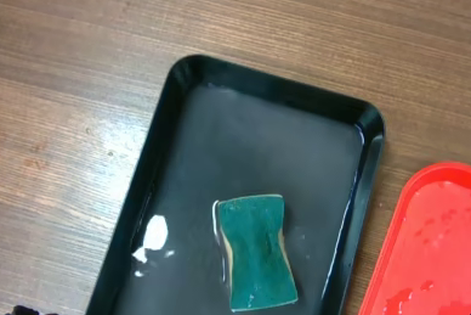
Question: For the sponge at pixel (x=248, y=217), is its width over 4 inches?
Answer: No.

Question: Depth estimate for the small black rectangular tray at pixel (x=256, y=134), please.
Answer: 14.2 inches.

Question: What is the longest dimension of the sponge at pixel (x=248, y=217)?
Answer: 3.5 inches.

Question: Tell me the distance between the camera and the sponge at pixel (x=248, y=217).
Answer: 12.6 inches.

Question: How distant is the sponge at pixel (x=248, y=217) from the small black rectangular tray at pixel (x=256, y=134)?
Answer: 3.3 inches.

